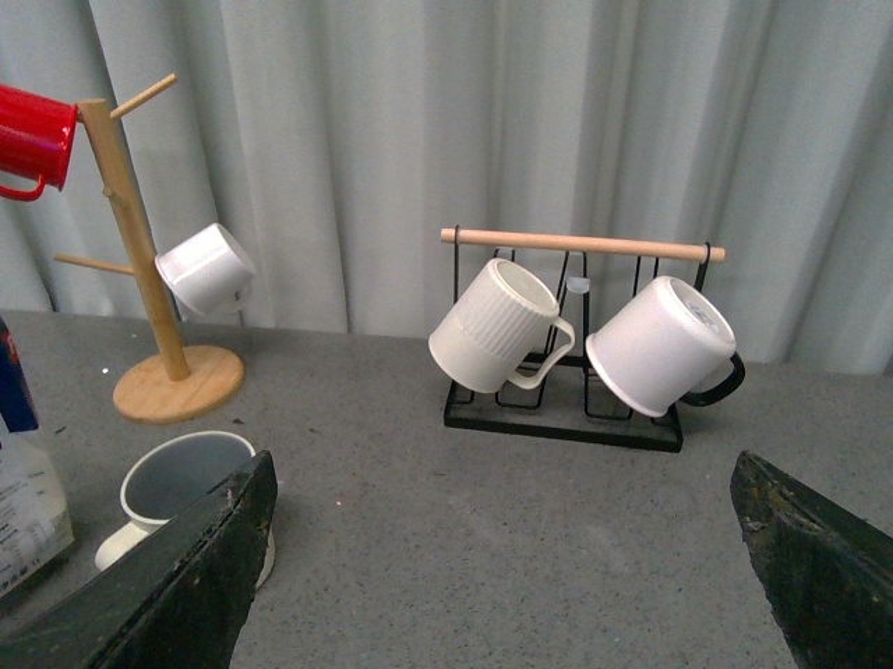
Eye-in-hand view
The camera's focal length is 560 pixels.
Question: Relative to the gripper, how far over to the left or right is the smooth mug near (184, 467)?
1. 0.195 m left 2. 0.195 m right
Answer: 1.

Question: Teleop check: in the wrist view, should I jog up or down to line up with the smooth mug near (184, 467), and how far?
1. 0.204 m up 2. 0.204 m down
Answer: 2.

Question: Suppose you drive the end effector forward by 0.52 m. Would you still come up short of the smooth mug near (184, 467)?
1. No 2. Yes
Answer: 1.

